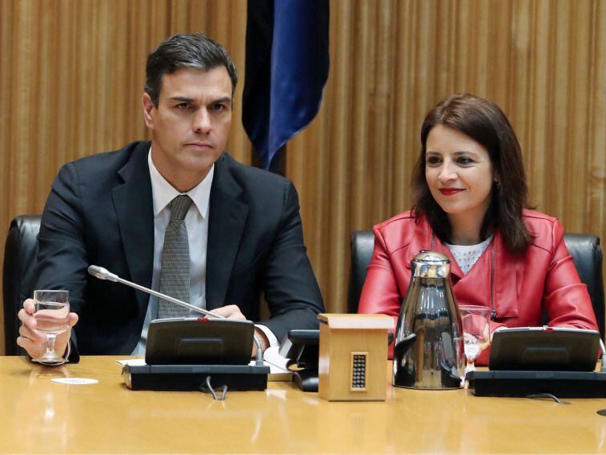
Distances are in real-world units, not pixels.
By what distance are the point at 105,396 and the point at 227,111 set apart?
2052mm

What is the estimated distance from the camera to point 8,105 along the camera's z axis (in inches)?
278

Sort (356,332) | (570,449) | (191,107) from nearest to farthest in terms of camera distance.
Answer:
(570,449)
(356,332)
(191,107)

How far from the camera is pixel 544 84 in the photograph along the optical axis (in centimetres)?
759

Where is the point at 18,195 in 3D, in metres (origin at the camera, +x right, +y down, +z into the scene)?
(-1.08, -0.12, 7.04)

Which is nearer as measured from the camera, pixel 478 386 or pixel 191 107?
pixel 478 386

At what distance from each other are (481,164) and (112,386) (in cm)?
227

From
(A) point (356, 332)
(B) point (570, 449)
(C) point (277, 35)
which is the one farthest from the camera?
(C) point (277, 35)

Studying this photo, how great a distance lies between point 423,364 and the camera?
3.67 meters

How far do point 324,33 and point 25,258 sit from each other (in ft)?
5.81

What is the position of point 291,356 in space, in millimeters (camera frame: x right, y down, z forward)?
(-23, 264, 3807)

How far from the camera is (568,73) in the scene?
763 cm

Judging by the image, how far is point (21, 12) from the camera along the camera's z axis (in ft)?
23.1

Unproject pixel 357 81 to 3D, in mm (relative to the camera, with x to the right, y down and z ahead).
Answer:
(219, -584, 7441)

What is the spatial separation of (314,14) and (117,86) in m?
0.93

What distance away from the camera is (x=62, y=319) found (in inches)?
153

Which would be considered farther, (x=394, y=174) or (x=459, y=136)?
(x=394, y=174)

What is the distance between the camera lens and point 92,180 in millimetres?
5305

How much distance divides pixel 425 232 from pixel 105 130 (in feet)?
6.34

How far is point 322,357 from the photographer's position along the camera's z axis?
349 cm

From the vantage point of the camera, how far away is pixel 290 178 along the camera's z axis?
7445 millimetres

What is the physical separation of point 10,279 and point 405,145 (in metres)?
2.48

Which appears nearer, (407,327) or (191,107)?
(407,327)
